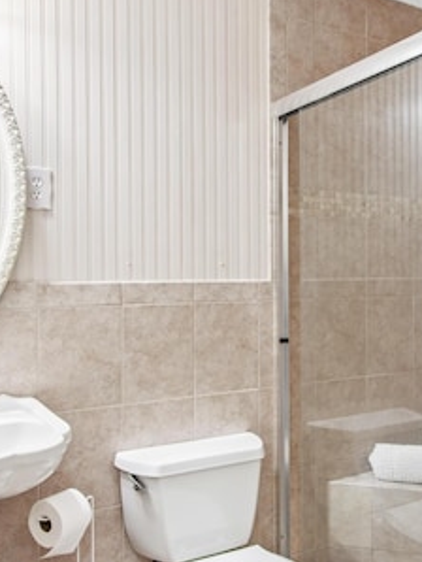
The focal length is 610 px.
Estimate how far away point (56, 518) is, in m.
1.556
